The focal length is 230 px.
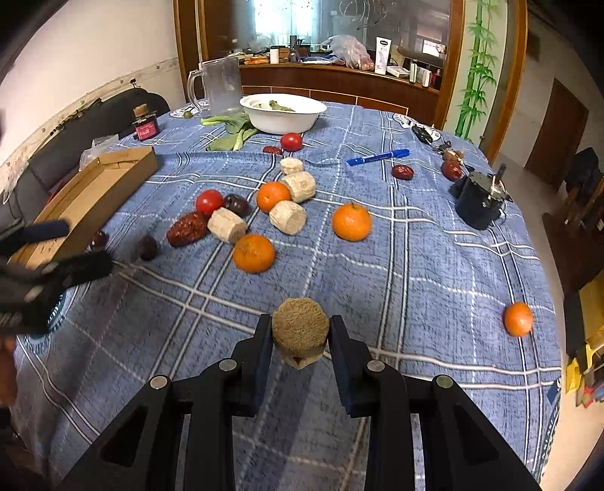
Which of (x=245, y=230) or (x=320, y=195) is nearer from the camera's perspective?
(x=245, y=230)

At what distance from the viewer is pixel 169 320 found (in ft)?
0.52

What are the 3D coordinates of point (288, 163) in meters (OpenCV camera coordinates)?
(-0.013, -0.119, 0.269)

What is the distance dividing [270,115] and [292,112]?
3.7 centimetres

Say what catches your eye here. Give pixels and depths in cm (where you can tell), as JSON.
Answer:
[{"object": "pink jar", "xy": [145, 127], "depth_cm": 38.4}, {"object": "clear jug", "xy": [221, 87]}, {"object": "blue marker", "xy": [378, 157], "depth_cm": 30.8}, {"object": "lone orange", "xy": [517, 319]}, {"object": "beige cylindrical chunk", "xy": [300, 327], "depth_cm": 10.8}, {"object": "white bowl", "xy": [283, 113], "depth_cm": 30.3}]

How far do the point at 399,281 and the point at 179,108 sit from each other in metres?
0.74

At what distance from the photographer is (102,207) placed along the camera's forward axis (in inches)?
8.47

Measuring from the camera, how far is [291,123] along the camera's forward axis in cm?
32.5

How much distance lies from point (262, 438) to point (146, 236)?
0.659ft

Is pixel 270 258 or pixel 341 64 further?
pixel 341 64

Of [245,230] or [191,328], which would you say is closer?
[191,328]

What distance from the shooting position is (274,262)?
0.19 m

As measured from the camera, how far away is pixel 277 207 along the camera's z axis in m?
0.20

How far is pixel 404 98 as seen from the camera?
0.64 meters

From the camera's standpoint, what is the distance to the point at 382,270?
0.617 ft

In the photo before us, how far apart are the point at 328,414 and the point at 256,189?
0.771ft

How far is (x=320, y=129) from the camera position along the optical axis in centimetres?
37.0

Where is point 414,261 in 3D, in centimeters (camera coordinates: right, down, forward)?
(10.6, 0.1, 19.4)
